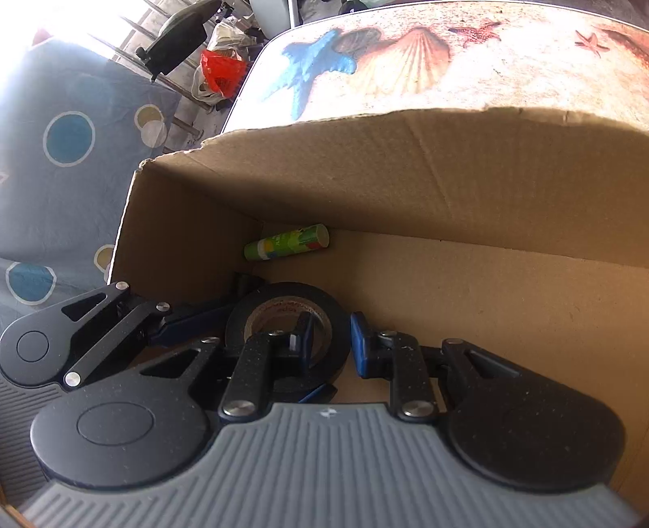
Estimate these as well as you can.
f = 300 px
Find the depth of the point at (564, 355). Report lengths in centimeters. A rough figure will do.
approximately 12 centimeters
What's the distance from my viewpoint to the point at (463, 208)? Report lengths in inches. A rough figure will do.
approximately 5 inches
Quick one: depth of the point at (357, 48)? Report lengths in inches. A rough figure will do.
approximately 10 inches
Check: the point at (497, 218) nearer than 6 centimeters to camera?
no
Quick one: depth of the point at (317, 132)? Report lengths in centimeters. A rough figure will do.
approximately 9 centimeters
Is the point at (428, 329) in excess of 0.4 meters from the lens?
no
